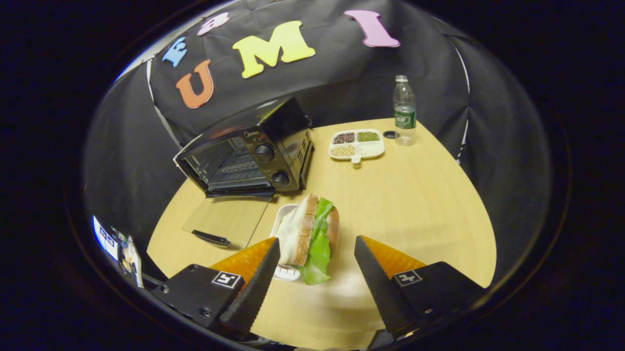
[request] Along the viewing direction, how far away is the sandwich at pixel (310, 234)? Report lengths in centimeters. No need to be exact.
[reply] 16
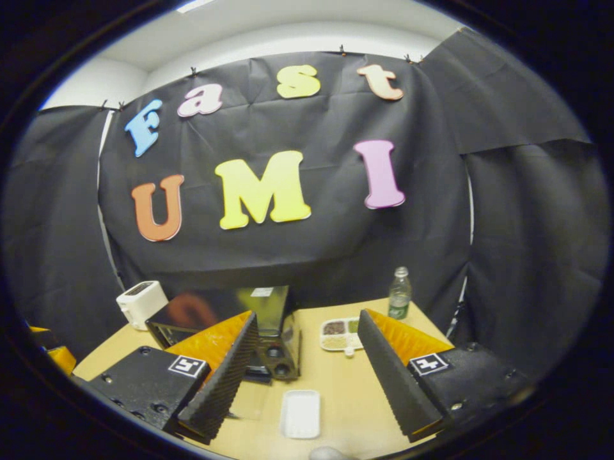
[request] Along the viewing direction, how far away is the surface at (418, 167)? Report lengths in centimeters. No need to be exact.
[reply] 71
